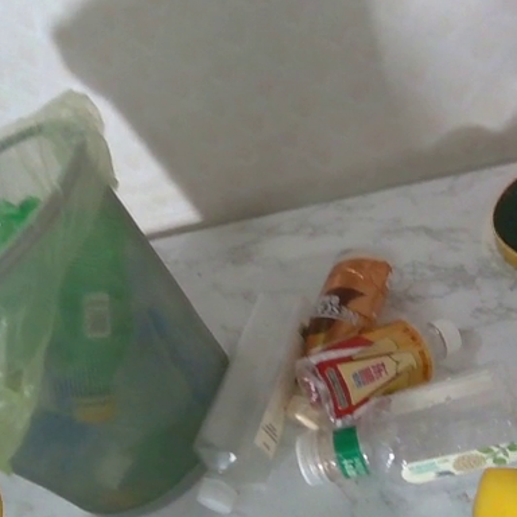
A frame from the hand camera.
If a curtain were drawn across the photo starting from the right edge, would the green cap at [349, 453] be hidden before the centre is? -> yes
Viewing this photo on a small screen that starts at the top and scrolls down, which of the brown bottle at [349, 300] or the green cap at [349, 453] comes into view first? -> the brown bottle
